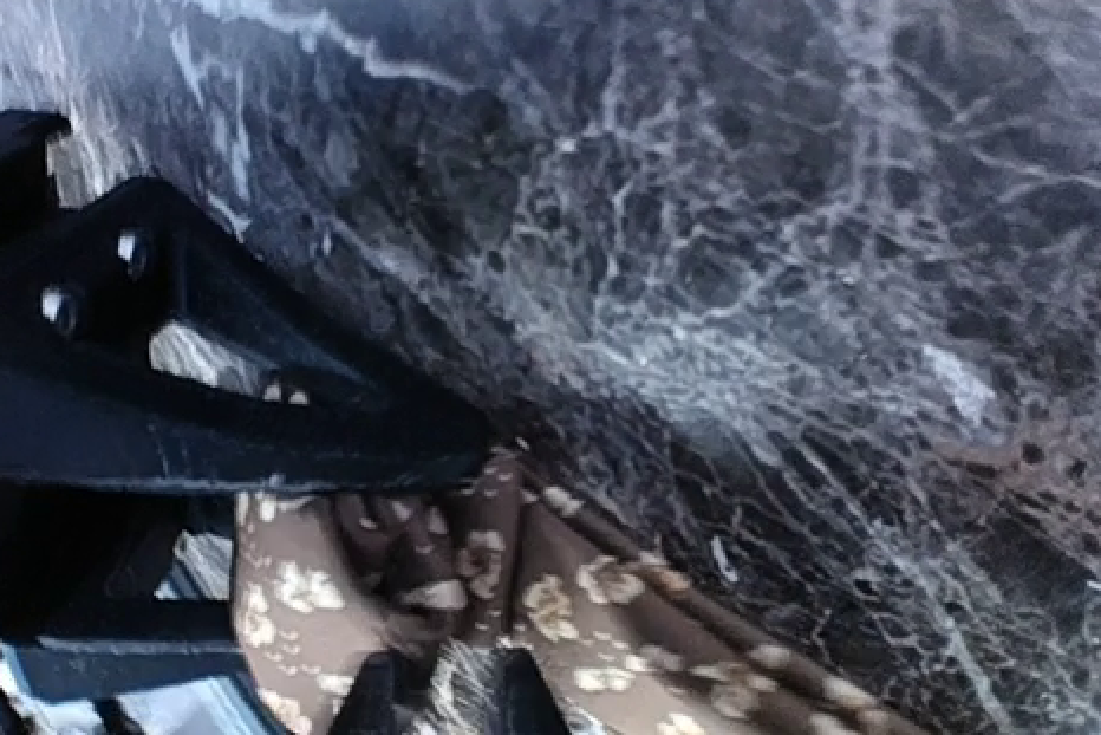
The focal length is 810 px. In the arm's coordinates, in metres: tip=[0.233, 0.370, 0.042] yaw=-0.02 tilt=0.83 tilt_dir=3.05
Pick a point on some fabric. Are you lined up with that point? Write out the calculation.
Fabric: at (509, 561)
Where the gripper would land if lowered straight down: (553, 606)
Offset right in the picture ≈ -0.008 m
Offset up in the picture ≈ 0.005 m
Picture right, in the arm's axes = (cos(yaw), sin(yaw)) = (cos(-0.02), sin(-0.02)) = (1.000, -0.020)
Picture up, in the arm's axes = (-sin(yaw), cos(yaw)) = (0.020, 1.000)
Move = offset right × picture right + offset up × picture up = -0.008 × (1.000, -0.020) + 0.005 × (0.020, 1.000) = (-0.008, 0.005) m
Goal = tip + move = (0.233, 0.370) + (-0.008, 0.005) = (0.225, 0.375) m
Length of the move = √((-0.008)² + 0.005²) = 0.009 m
Lined up (within 0.02 m)? 0.009 < 0.02, so yes
